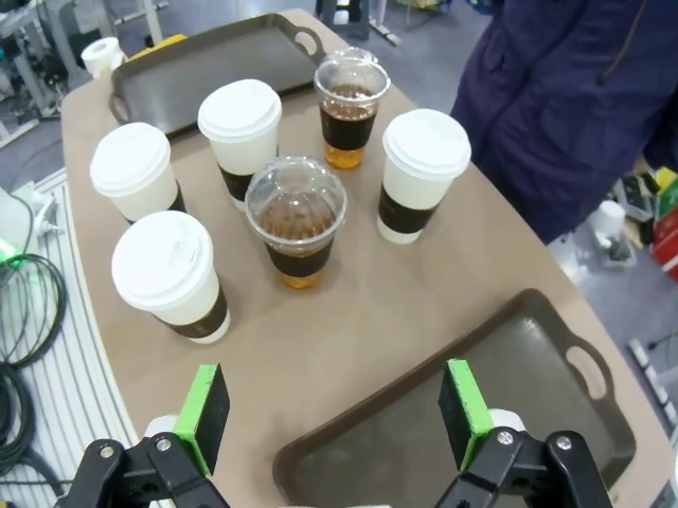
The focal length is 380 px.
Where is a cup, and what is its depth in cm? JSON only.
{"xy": [295, 200], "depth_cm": 30.6}
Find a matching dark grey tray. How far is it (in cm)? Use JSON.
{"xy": [382, 454], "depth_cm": 37.6}
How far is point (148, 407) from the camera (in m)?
0.378
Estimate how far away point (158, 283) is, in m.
0.271
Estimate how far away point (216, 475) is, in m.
0.353
